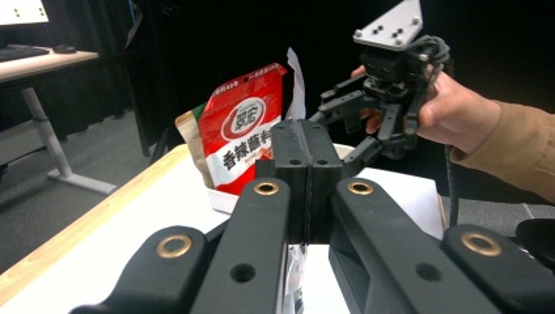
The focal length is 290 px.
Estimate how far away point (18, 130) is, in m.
1.44
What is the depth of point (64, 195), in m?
1.57
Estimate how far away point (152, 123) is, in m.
1.53
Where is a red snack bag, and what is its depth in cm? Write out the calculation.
Location: (241, 114)
Endpoints: (218, 188), (255, 71)
Size in the image = sqrt((255 - 218)**2 + (188 - 71)**2) = 123 px
True size ~ 18.2 cm
Depth = focal length * true size / size in the image = 290 * 18.2 / 123 = 42.9 cm
